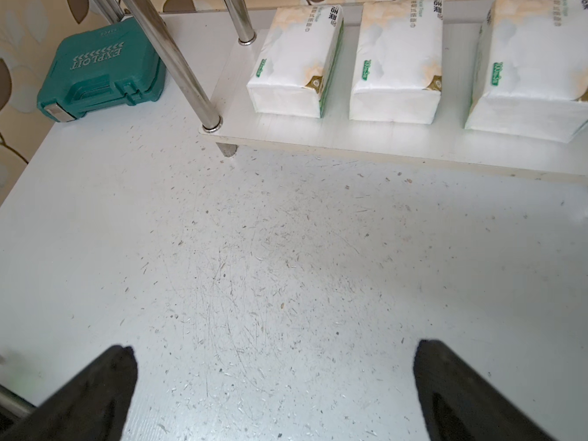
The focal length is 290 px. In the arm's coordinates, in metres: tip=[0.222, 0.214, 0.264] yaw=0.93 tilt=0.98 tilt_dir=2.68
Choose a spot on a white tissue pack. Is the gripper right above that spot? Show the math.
White tissue pack: pixel (539, 79)
Spot straight below the gripper: (330, 365)
Gap right in the picture ≈ 0.212 m
Gap up in the picture ≈ 0.212 m
Picture right, in the arm's axes = (cos(yaw), sin(yaw)) = (cos(0.93), sin(0.93)) = (0.598, 0.802)
Picture up, in the arm's axes = (-sin(yaw), cos(yaw)) = (-0.802, 0.598)
Move = gap right * picture right + gap up * picture up = 0.212 * (0.598, 0.802) + 0.212 * (-0.802, 0.598) = (-0.043, 0.297) m
Target = tip + move = (0.222, 0.214) + (-0.043, 0.297) = (0.179, 0.511) m
Length of the move = sqrt((-0.043)^2 + 0.297^2) = 0.300 m
Lined up (within 0.02 m)? 0.300 >= 0.02, so no
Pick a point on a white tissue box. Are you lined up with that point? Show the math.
White tissue box: pixel (289, 80)
Spot straight below the gripper: (330, 365)
Gap right in the picture ≈ -0.012 m
Gap up in the picture ≈ 0.270 m
Picture right, in the arm's axes = (cos(yaw), sin(yaw)) = (cos(0.93), sin(0.93)) = (0.598, 0.802)
Picture up, in the arm's axes = (-sin(yaw), cos(yaw)) = (-0.802, 0.598)
Move = gap right * picture right + gap up * picture up = -0.012 * (0.598, 0.802) + 0.270 * (-0.802, 0.598) = (-0.224, 0.152) m
Target = tip + move = (0.222, 0.214) + (-0.224, 0.152) = (-0.002, 0.366) m
Length of the move = sqrt((-0.224)^2 + 0.152^2) = 0.271 m
Lined up (within 0.02 m)? 0.271 >= 0.02, so no
